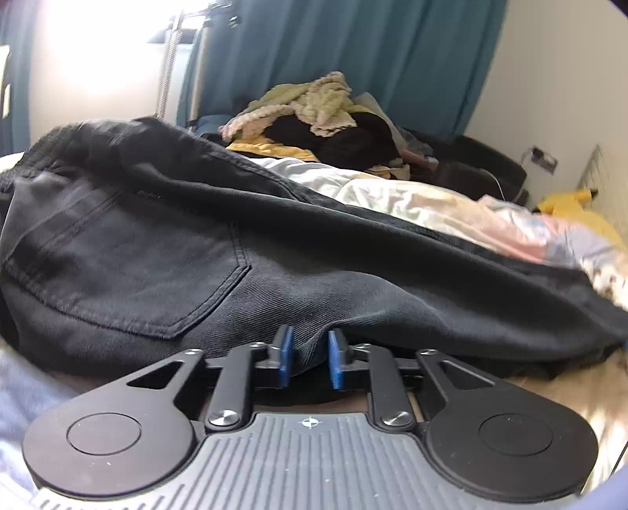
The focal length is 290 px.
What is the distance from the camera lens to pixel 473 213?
497 mm

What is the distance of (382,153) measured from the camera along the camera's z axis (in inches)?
43.83

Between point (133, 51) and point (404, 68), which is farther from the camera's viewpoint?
point (404, 68)

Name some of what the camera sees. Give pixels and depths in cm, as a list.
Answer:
- teal curtain (314, 47): 114.4 cm

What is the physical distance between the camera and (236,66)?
1.107 metres

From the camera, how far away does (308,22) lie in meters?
1.049

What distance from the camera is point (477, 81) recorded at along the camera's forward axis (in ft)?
4.699

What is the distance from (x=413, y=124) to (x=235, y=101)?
3.374 ft

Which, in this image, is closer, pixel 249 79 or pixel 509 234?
pixel 509 234

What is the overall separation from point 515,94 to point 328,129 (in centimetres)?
129.9

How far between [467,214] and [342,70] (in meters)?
1.169

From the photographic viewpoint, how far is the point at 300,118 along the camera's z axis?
3.494 feet

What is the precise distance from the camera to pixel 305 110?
1036mm

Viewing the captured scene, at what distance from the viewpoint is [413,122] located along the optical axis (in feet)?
5.116

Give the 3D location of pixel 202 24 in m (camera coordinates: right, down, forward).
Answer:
(-0.400, -0.867, 0.754)

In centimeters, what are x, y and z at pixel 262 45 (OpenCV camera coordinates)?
(-23.0, -100.3, 107.7)

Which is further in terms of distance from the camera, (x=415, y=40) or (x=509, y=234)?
(x=415, y=40)

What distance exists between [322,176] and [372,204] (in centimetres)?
8.6
